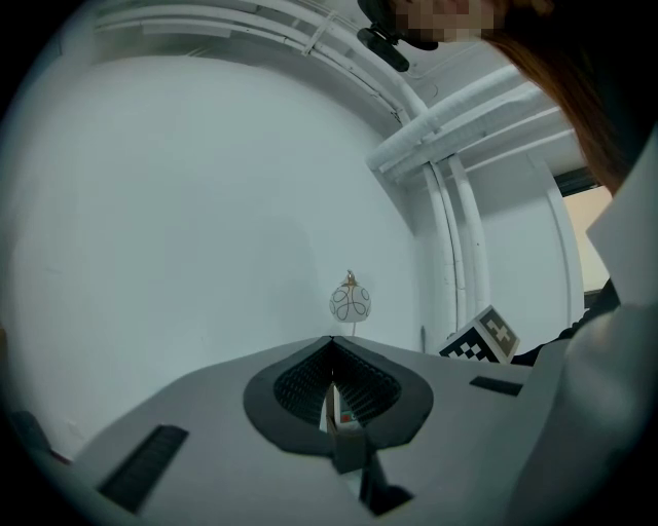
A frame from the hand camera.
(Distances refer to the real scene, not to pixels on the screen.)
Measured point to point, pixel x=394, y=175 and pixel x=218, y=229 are one hundred twenty-four centimetres apart.
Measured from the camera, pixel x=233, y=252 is forty-eight centimetres away.
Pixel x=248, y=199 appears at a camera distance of fifty-three centimetres.
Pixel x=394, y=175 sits one hundred nine centimetres from the camera.
